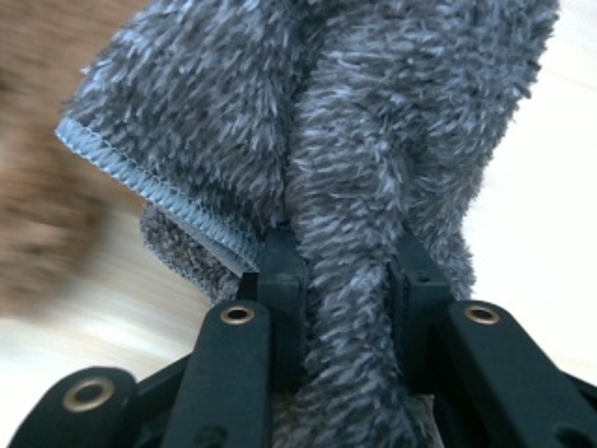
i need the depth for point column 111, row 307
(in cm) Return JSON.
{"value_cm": 18.8}
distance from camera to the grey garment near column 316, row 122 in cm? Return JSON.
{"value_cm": 8.7}
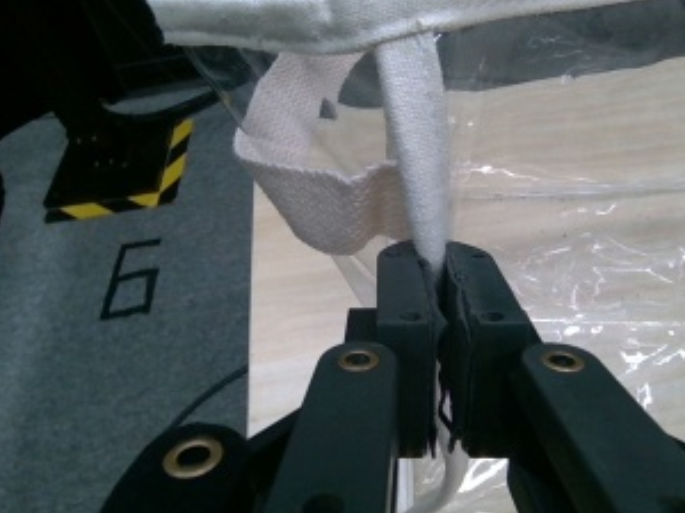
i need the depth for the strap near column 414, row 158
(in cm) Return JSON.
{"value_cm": 9.6}
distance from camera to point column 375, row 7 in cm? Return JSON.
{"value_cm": 8.6}
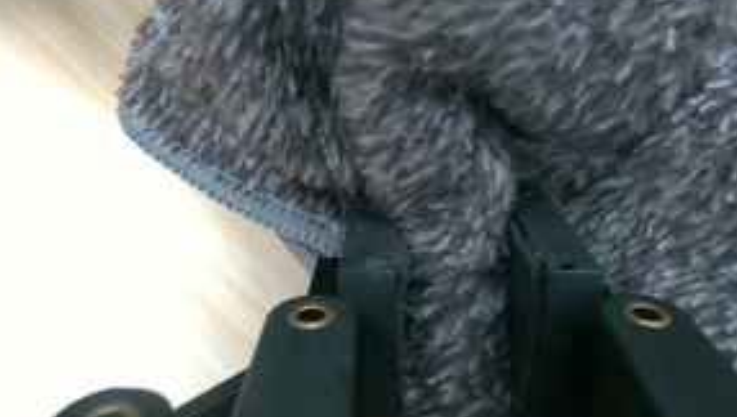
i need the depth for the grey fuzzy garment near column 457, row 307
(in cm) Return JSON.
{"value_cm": 8.6}
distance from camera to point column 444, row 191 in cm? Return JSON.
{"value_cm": 8.5}
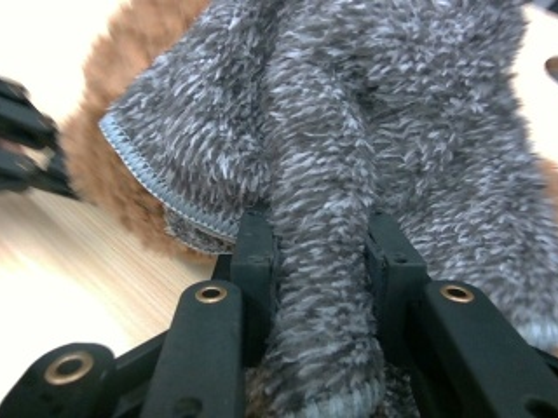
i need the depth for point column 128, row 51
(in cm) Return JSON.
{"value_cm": 14.7}
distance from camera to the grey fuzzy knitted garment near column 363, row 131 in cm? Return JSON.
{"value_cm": 10.0}
